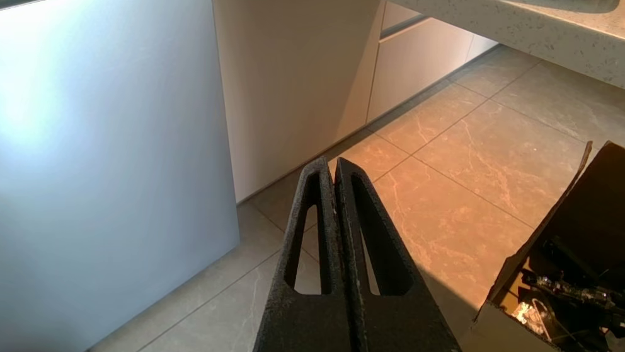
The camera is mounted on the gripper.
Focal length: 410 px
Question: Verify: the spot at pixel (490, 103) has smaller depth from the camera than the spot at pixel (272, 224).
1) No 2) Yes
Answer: 1

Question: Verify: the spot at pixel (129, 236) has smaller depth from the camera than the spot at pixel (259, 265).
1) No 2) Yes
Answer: 2

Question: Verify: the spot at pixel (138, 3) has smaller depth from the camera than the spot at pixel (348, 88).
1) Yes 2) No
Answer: 1

